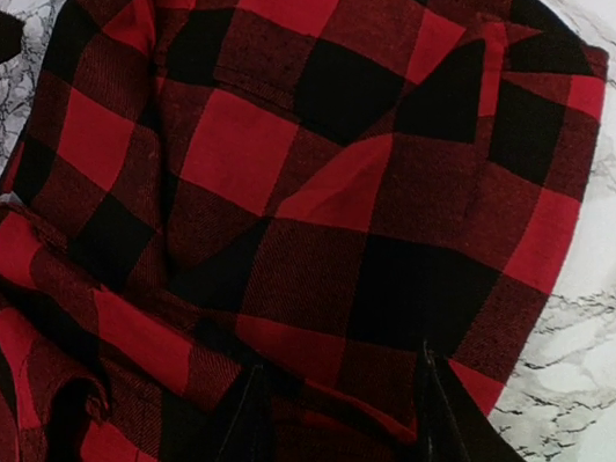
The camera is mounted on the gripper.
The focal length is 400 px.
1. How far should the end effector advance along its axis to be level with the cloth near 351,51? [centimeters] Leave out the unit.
10.3
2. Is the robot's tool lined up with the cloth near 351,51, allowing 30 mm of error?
Nope
